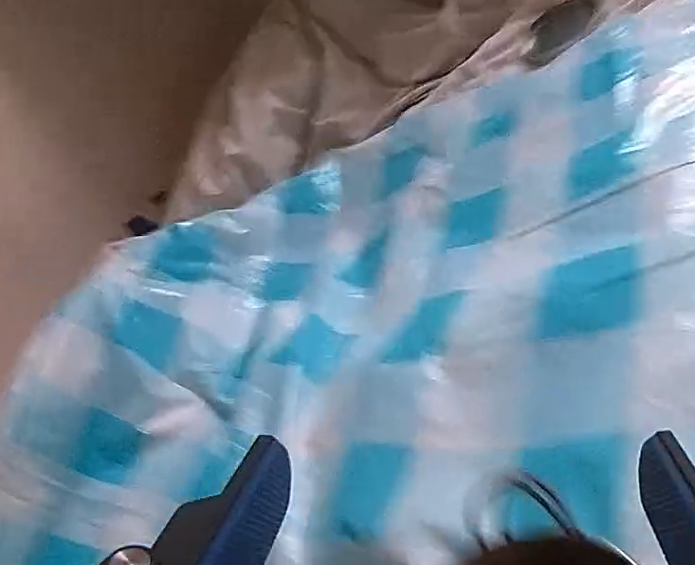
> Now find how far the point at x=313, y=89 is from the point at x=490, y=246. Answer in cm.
I'd say 46.1 cm.
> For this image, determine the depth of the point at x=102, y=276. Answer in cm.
It's about 49.7 cm away.
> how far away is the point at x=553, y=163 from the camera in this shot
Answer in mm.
It's about 389 mm away.
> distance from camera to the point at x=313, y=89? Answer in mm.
Roughly 751 mm from the viewpoint.
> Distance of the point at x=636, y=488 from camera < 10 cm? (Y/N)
N
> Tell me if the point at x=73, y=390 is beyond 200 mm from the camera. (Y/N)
Y
